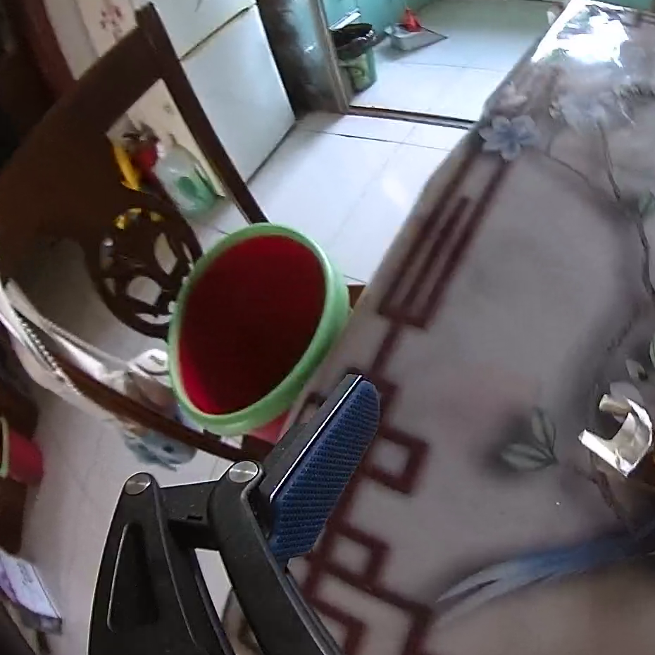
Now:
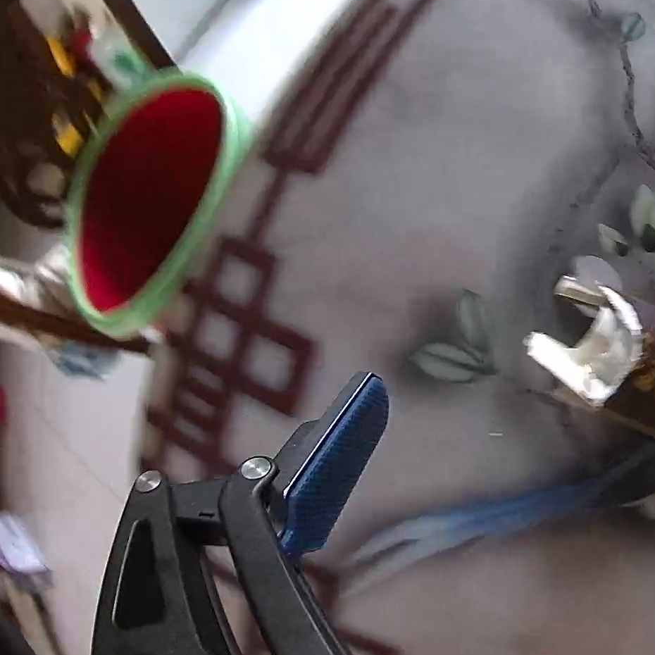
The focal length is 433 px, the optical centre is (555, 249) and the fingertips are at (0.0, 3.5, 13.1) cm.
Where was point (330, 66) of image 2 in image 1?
[423, 247]
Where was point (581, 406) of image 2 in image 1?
[614, 476]
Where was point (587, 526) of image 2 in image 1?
[623, 570]
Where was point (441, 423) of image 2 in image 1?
[518, 497]
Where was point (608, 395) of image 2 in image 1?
[631, 468]
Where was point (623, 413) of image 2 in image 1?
[643, 480]
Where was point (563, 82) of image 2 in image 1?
[596, 255]
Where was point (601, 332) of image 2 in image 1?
[628, 430]
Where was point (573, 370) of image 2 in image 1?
[609, 454]
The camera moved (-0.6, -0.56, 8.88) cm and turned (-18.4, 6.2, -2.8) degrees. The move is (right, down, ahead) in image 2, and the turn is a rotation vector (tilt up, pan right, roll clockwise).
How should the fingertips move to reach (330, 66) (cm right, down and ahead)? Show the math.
In image 1: (423, 247)
Lens distortion: too large to triangulate
Depth by eye ≈ 20.7 cm
Right of the camera ≈ -12.8 cm
Down from the camera ≈ -10.4 cm
From the fingertips = (right, down, depth) - fingertips = (-12.8, -10.4, 20.7) - (0.0, 3.5, 13.1) = (-12.8, -13.9, 7.6) cm
Between the fingers? no
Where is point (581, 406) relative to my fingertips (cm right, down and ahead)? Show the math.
In image 1: (614, 476)
Lens distortion: too large to triangulate
Depth by eye ≈ 17.3 cm
Right of the camera ≈ 1.1 cm
Down from the camera ≈ 6.6 cm
From the fingertips = (right, down, depth) - fingertips = (1.1, 6.6, 17.3) - (0.0, 3.5, 13.1) = (1.1, 3.1, 4.2) cm
Between the fingers? no
